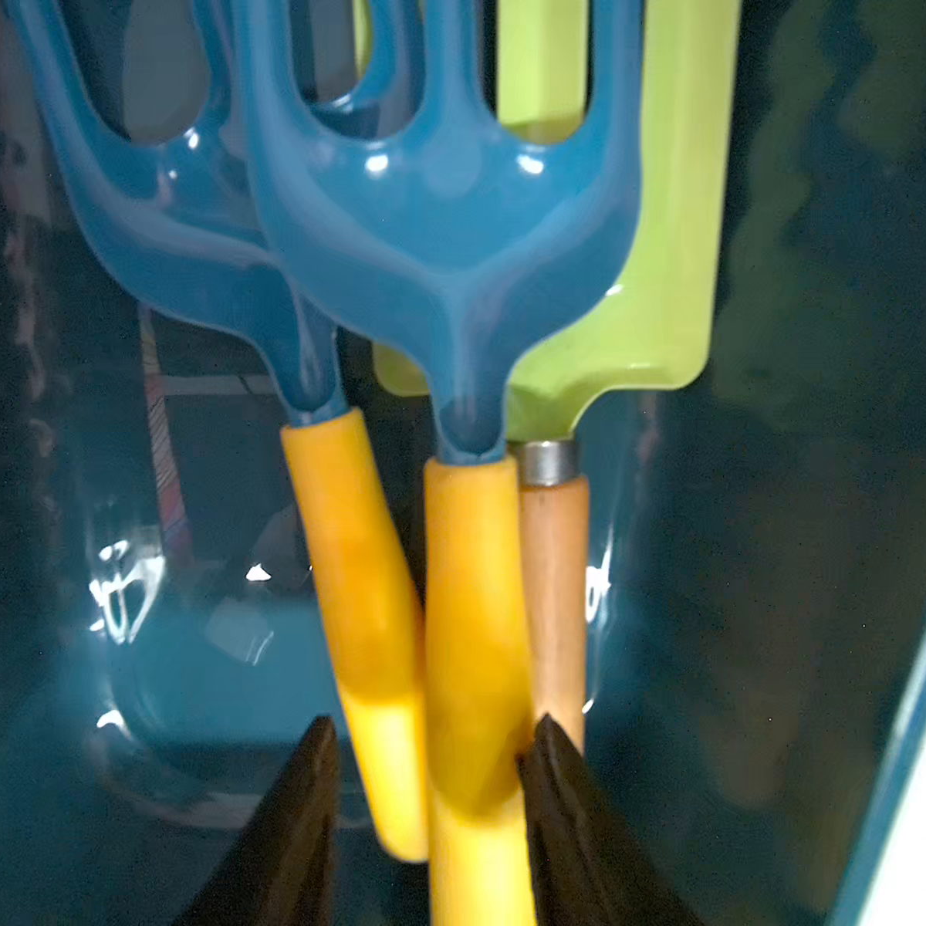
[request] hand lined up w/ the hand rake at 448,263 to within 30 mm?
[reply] No.
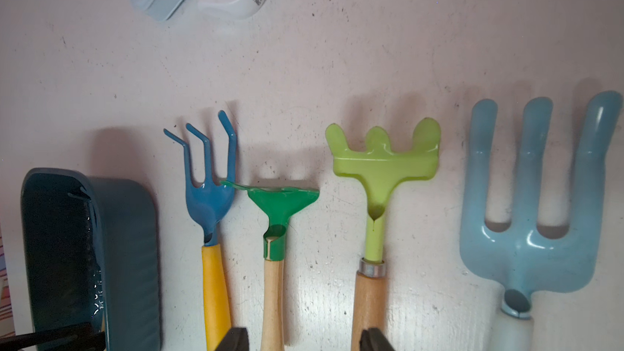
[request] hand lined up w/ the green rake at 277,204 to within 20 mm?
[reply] No.
